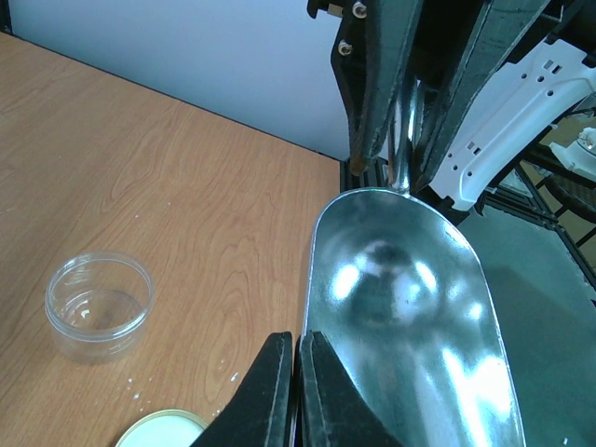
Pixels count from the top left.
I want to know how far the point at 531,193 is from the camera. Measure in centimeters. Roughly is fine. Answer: around 100 centimeters
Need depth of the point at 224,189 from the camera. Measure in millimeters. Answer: around 548 millimeters
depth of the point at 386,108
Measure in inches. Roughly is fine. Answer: around 5 inches
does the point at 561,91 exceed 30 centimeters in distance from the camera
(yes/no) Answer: yes
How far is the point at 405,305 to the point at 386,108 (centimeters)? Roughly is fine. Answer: around 7 centimeters
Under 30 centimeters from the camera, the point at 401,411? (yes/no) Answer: yes
